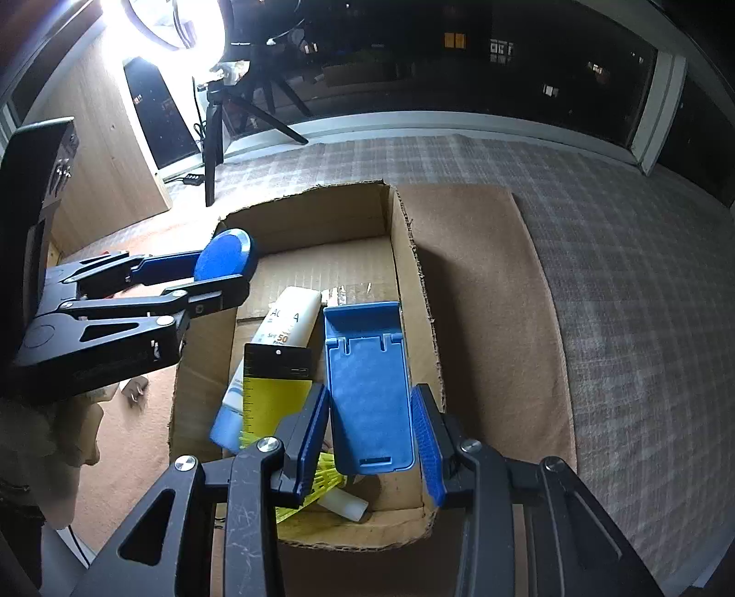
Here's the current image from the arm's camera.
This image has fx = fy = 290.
I'm about to grab the blue phone stand at column 368, row 381. How wide is it?
3.2cm
Which is closer to where the photo was taken from, the blue phone stand at column 368, row 381 or the sunscreen tube at column 280, row 340?
The blue phone stand
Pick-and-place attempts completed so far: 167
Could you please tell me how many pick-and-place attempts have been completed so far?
So far, 167 pick-and-place attempts have been completed.
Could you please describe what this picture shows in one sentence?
Black grippers reach toward an open cardboard box holding several small items, on a cloth-covered surface beside a window at night.
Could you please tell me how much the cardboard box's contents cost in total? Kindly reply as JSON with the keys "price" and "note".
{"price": null, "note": "The photo doesn't show what the contents cost, so I can't tell."}
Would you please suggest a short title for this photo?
Grippers Over a Cardboard Box
